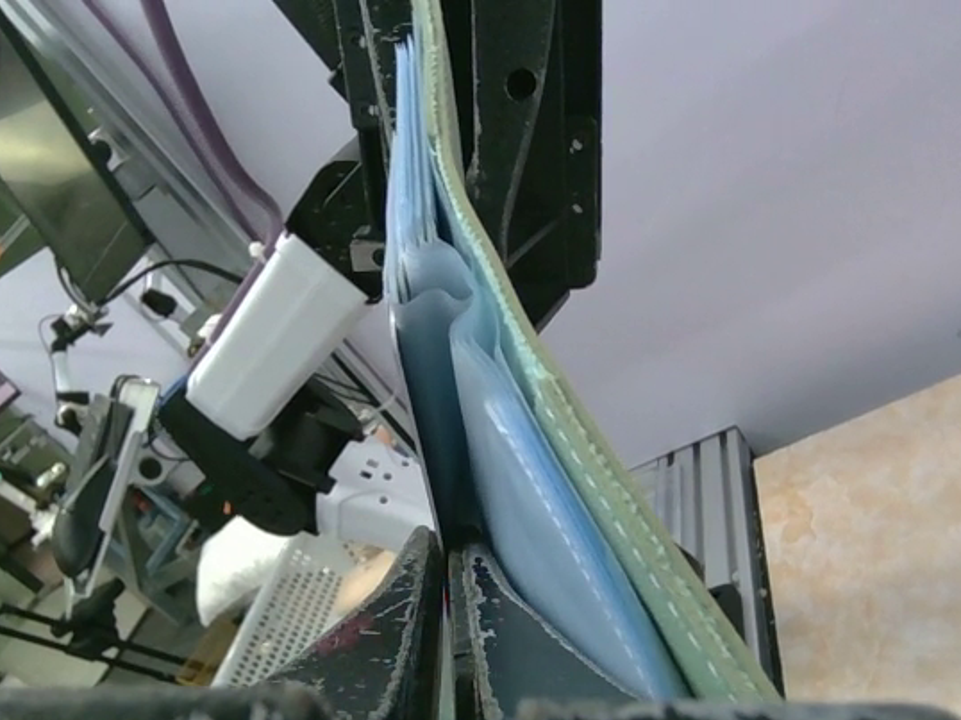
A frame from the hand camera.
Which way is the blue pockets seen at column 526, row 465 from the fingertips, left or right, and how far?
Right 12 mm

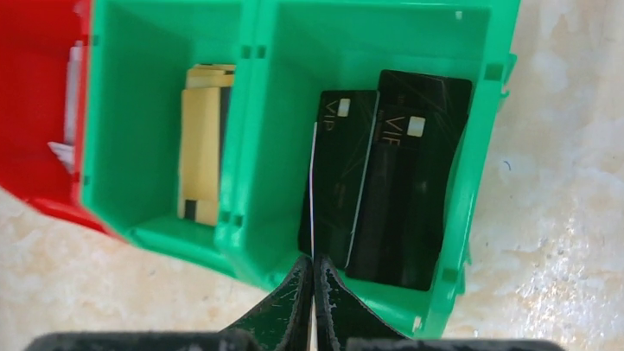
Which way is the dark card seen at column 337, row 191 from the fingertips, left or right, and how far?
Right 12 mm

